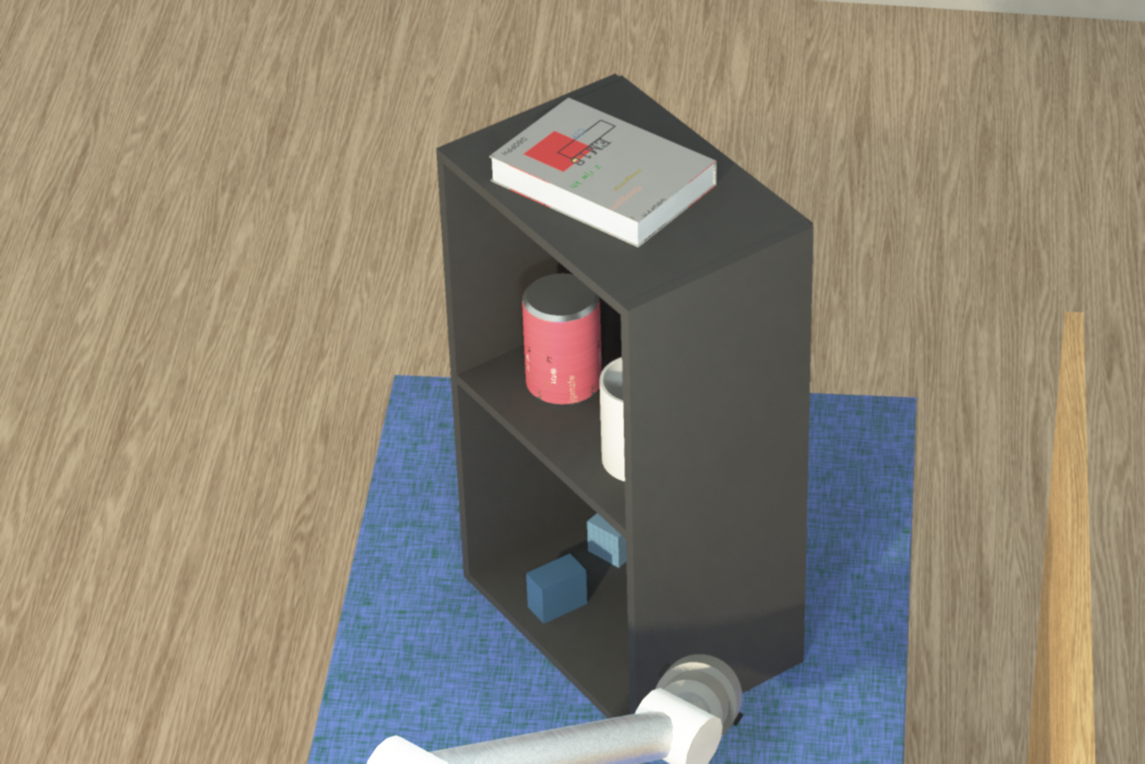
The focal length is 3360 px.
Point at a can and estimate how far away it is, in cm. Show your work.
Pixel: (562, 339)
Opposite edges: (560, 274), (564, 404)
Span in the image = √((564 − 560)² + (404 − 274)²) = 130 px
Real span ≈ 12.7 cm
Distance from the camera = focal length × real span / span in the image = 3360 × 12.7 / 130 = 328.2 cm
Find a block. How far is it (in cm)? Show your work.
Pixel: (556, 588)
Opposite edges: (527, 601), (585, 575)
Span in the image = √((585 − 527)² + (601 − 575)²) = 64 px
Real span ≈ 6.4 cm
Distance from the camera = focal length × real span / span in the image = 3360 × 6.4 / 64 = 336.0 cm
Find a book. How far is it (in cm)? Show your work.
Pixel: (603, 171)
Opposite edges: (517, 135), (687, 208)
Span in the image = √((687 − 517)² + (208 − 135)²) = 185 px
Real span ≈ 17.8 cm
Distance from the camera = focal length × real span / span in the image = 3360 × 17.8 / 185 = 323.3 cm
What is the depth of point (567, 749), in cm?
287.3
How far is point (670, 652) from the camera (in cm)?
322.8
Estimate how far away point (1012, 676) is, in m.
4.435
